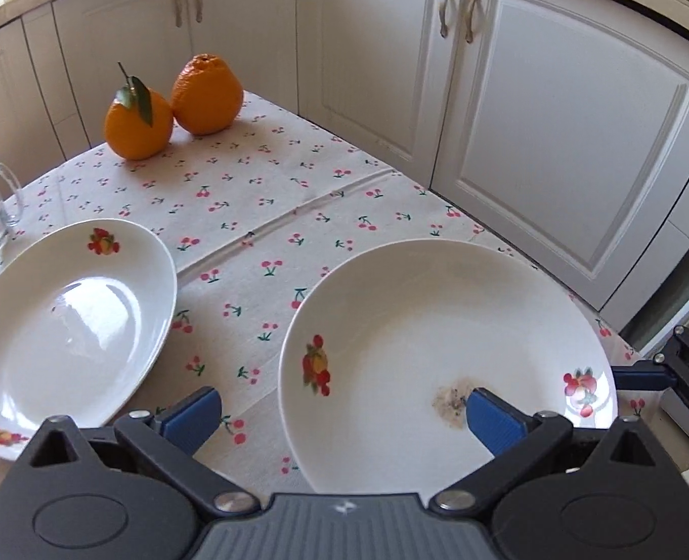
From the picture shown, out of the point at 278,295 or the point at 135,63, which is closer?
the point at 278,295

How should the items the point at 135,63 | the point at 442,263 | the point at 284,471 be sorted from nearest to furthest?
the point at 284,471
the point at 442,263
the point at 135,63

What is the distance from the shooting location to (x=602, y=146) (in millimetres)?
600

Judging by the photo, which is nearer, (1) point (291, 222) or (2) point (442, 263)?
(2) point (442, 263)

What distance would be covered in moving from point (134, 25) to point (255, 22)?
395 mm

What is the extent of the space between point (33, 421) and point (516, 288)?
1.051ft

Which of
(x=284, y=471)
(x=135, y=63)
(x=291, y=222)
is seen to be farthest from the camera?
(x=135, y=63)

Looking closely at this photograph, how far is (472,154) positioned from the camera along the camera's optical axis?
879 millimetres

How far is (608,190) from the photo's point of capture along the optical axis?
0.639 m

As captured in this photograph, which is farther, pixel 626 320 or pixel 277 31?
pixel 277 31

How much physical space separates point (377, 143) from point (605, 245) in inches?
28.59

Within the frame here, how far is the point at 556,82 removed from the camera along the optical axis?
23.75 inches

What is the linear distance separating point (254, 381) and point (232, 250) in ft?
0.349

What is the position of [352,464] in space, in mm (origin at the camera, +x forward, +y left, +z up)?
(162, -4, -86)

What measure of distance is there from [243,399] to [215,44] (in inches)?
45.25

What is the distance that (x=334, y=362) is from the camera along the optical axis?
19.7cm

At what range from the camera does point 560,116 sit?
0.640m

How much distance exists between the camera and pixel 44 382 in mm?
183

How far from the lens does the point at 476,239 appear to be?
282mm

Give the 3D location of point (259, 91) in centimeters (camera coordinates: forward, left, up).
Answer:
(117.6, 29.3, 66.0)

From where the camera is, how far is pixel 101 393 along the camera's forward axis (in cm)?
18.5

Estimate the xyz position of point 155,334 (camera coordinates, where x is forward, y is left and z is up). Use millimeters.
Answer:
(203, 113, -31)

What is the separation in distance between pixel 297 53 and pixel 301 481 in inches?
53.30
